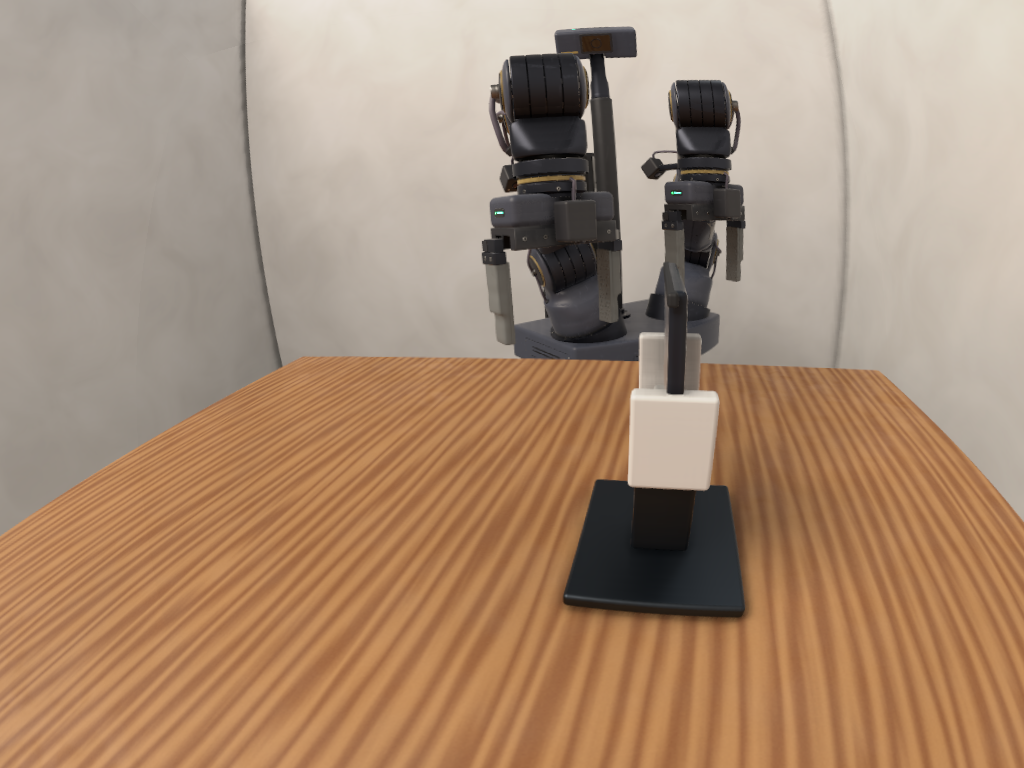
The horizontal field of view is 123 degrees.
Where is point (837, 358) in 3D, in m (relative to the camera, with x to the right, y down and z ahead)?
(1.294, -0.101, 1.597)

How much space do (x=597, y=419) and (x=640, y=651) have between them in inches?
14.02

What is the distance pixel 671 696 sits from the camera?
230 mm

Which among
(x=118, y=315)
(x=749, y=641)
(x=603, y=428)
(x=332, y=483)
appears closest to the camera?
(x=749, y=641)

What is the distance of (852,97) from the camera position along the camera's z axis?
1.16 m

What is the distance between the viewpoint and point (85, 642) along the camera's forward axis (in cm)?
24.4

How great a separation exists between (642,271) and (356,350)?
1.38 meters

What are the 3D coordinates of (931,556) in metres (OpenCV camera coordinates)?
(0.356, 0.146, 0.276)

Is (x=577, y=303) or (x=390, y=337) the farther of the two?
(x=390, y=337)

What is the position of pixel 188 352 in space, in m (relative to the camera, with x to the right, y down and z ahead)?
(-1.486, -0.145, 1.848)

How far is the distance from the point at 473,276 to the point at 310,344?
39.17 inches

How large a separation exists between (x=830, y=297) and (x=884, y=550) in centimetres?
161.3

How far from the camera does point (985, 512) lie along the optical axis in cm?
29.8

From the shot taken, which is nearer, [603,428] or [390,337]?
[603,428]

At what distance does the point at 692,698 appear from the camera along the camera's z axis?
226 mm

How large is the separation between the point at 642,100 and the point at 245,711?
1.90 metres

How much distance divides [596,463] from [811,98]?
1.72 m

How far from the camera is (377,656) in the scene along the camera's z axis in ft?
0.91

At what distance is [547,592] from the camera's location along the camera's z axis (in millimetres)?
329

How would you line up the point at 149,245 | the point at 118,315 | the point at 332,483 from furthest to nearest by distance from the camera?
the point at 149,245 → the point at 118,315 → the point at 332,483

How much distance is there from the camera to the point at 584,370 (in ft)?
2.54

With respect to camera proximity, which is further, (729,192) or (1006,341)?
(1006,341)

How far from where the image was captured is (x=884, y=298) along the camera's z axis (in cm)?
116.5
